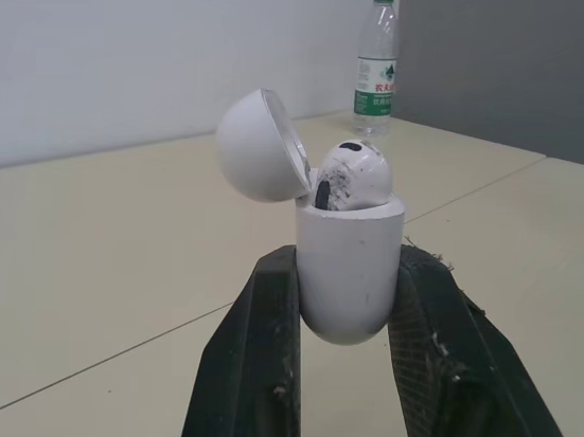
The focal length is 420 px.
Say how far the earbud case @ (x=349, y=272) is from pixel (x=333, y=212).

About 11mm, straight-line.

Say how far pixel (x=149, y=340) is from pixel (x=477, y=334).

About 234mm, straight-line.

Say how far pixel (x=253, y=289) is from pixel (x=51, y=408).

About 199mm, straight-line.

